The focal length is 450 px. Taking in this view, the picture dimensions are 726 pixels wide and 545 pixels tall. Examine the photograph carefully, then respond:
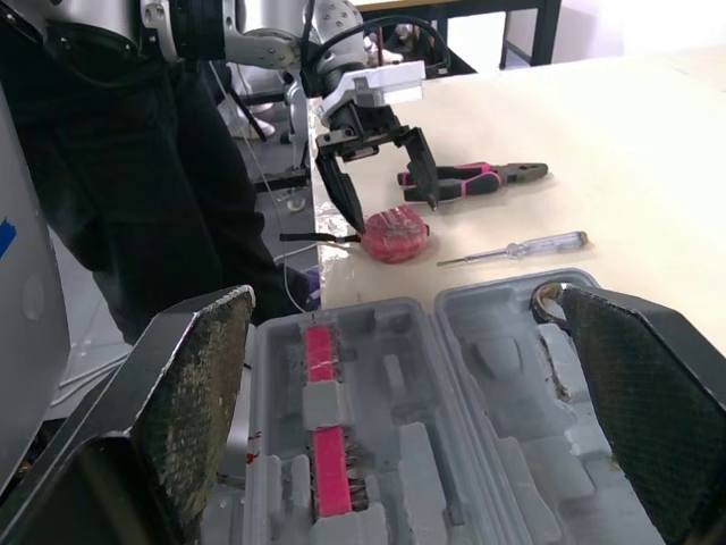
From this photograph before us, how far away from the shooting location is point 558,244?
0.380 metres

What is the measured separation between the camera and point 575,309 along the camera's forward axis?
3.76 inches

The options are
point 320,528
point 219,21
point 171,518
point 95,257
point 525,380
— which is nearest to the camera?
point 171,518

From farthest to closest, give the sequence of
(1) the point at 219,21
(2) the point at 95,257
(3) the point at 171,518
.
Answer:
(2) the point at 95,257 → (1) the point at 219,21 → (3) the point at 171,518

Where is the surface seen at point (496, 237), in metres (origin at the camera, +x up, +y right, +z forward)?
(0.031, 0.121, 0.404)

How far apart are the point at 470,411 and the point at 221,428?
20.4 centimetres

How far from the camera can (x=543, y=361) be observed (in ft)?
0.939

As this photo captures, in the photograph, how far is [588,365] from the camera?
9.0cm

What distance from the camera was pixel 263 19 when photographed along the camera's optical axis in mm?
338

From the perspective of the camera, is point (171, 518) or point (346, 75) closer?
point (171, 518)

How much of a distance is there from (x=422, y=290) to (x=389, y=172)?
0.622 ft

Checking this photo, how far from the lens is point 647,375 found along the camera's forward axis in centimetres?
7.0

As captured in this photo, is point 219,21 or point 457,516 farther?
point 219,21

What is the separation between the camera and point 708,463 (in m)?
0.059

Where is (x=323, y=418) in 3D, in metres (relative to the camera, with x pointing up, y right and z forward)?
(-0.083, -0.023, 0.252)

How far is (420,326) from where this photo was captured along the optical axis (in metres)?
0.301

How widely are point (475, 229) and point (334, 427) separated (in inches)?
9.50

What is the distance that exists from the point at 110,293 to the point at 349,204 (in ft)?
2.078

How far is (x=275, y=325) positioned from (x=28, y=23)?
0.278 meters

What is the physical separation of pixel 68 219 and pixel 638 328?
77.0 cm

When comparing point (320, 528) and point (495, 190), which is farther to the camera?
point (495, 190)

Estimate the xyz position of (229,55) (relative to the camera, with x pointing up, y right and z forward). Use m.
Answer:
(0.178, -0.110, 0.362)

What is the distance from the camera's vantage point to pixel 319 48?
34.9cm
